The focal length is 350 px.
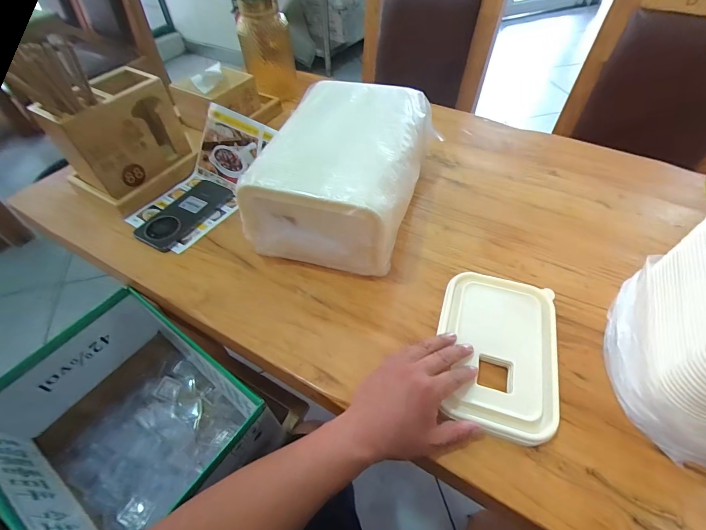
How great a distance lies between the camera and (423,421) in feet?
1.098

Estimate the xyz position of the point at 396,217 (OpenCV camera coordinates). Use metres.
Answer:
(0.058, -0.063, 0.456)

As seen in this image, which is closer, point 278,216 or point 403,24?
point 278,216

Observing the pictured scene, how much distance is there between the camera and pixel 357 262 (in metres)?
0.473

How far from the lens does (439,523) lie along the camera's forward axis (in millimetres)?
925

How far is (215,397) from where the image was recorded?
64.6 centimetres

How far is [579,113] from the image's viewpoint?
1026 mm

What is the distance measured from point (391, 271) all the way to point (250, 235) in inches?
8.15

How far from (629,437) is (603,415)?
0.028m

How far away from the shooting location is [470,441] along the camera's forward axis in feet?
1.197

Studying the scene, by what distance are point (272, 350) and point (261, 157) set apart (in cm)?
25.5

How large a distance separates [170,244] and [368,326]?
1.074 ft

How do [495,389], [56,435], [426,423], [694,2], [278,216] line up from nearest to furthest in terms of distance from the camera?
1. [426,423]
2. [495,389]
3. [278,216]
4. [56,435]
5. [694,2]

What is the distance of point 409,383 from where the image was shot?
0.337m

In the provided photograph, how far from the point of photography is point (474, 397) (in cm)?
37.6

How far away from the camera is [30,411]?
50.8 cm

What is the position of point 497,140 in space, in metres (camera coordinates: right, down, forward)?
(0.305, -0.261, 0.729)

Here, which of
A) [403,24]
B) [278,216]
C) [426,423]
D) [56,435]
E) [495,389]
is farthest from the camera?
[403,24]

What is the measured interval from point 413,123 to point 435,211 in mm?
147

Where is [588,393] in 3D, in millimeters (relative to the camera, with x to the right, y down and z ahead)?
(268, 146, 394)

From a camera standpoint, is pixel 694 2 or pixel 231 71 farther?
pixel 694 2

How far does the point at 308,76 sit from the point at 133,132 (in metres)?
0.513
